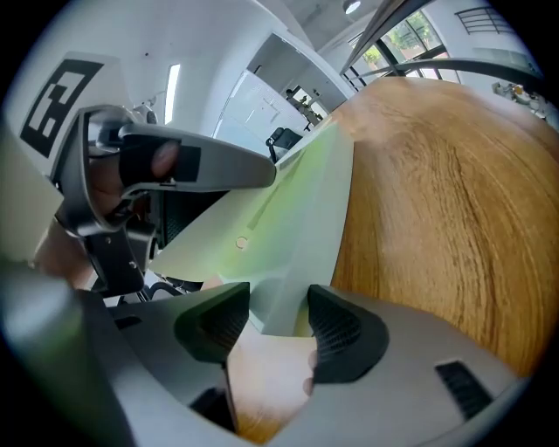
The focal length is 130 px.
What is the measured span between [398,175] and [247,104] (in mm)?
3329

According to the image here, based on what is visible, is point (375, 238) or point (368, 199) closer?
point (375, 238)

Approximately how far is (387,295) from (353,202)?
110mm

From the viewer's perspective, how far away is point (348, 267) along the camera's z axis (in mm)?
111

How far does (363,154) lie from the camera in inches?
7.16

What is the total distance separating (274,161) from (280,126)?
2.636ft

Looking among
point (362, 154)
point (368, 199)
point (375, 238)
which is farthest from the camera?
point (362, 154)

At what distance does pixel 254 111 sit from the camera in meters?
2.338

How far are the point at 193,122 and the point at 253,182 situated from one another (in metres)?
4.476

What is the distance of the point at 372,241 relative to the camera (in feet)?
0.350

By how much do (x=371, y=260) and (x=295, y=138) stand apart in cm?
286.4

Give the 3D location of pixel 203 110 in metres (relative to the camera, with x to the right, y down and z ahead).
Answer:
(-1.937, -2.769, 2.465)

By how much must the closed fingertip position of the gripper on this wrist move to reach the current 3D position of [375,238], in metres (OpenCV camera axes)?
(0.095, -0.036, -0.001)

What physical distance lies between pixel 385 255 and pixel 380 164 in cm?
12.4

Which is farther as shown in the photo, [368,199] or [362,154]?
[362,154]

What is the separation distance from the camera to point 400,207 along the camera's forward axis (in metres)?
0.097

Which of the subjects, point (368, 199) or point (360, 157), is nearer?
point (368, 199)

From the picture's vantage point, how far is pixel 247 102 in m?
2.204

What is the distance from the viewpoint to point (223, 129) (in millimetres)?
2837

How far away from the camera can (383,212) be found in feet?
0.361

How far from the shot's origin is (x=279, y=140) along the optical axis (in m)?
2.463

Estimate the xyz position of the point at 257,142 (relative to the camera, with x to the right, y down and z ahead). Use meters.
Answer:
(-0.559, -1.908, 2.953)

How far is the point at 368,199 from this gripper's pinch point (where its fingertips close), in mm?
136

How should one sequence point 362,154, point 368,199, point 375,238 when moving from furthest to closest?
point 362,154, point 368,199, point 375,238

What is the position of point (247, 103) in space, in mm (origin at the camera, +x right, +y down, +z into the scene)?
(-687, -2485, 2221)
